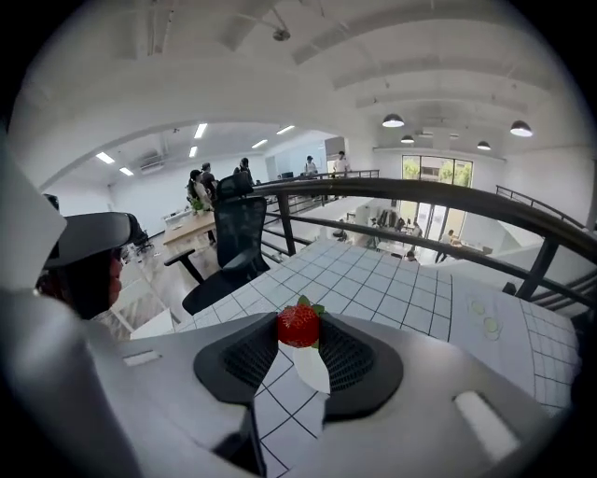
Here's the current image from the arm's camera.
I need the actual distance from the surface at (224, 213) to the surface at (250, 120), not the on-screen one.
[A] 622.2 cm
[B] 195.2 cm
[C] 348.5 cm
Answer:
B
What's the camera depth reading for the strawberry seen at (299, 327)?
[A] 9.4 cm
[B] 6.1 cm
Answer:
A
From the viewpoint of this shot, is the surface at (341, 305) under 42 cm away?
[A] Yes
[B] No
Answer:
A
Which is the more distant of the surface at (250, 120) and the surface at (202, 288)?
[A] the surface at (202, 288)
[B] the surface at (250, 120)
Answer:
B
What is the depth separation between the surface at (403, 191) and the surface at (224, 213), the farther of the two?
[A] 29.1 cm
[B] 63.8 cm
Answer:
B
For this image, determine the depth of the surface at (170, 234).
[A] 127.6 cm
[B] 77.9 cm
Answer:
A
